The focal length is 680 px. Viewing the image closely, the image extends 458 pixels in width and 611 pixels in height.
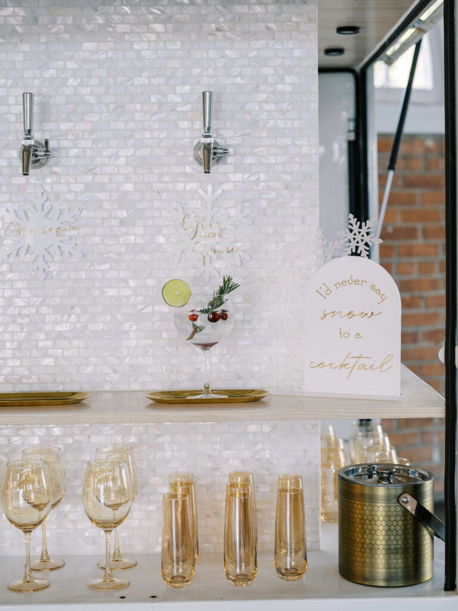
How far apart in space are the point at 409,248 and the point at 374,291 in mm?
1825

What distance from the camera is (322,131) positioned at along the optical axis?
6.62ft

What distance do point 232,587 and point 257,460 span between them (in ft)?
0.92

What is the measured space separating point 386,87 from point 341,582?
2328 mm

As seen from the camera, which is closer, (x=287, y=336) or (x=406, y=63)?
(x=287, y=336)

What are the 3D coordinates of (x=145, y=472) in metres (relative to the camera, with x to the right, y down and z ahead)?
(-0.19, 0.37, 1.51)

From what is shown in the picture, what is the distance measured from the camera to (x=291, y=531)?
1296 mm

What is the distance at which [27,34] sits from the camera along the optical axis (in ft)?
4.87

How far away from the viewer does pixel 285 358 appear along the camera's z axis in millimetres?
1463

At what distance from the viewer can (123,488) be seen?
4.23 ft

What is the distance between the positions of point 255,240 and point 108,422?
516 mm

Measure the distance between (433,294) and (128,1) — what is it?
2100 millimetres

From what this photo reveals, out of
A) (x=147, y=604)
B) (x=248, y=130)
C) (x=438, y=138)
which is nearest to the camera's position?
(x=147, y=604)

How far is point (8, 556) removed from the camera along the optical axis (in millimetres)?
1506

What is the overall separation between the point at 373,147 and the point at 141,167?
0.85 m

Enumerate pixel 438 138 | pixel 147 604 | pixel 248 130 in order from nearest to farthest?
1. pixel 147 604
2. pixel 248 130
3. pixel 438 138

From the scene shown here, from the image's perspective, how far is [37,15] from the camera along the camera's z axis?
1481 millimetres

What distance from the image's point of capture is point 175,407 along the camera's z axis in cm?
129

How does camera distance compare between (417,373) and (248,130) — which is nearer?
(248,130)

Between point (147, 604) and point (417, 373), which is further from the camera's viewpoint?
point (417, 373)

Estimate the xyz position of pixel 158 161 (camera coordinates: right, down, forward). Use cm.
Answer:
(-15, -31, 148)

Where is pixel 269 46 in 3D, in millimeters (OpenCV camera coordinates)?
(88, -563, 1478)

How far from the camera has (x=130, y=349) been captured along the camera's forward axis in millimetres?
1494
